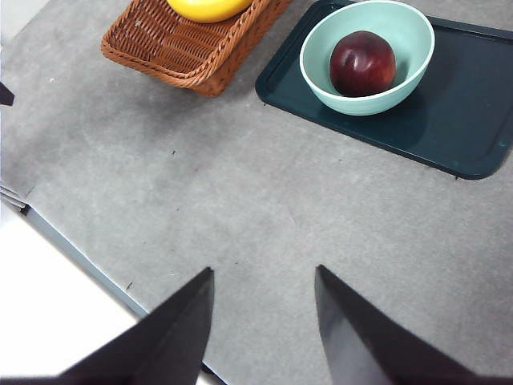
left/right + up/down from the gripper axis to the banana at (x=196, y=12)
left by 0.085 m, then up by 0.118 m
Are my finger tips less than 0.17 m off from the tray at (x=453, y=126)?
no
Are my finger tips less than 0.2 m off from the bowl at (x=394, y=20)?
no
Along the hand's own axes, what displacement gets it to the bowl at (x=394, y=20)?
right by 0.129 m, then up by 0.100 m, then forward by 0.287 m
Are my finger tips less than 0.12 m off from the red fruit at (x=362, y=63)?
no
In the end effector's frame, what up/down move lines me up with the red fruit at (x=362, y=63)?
up by 0.061 m
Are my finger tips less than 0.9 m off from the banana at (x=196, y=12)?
yes
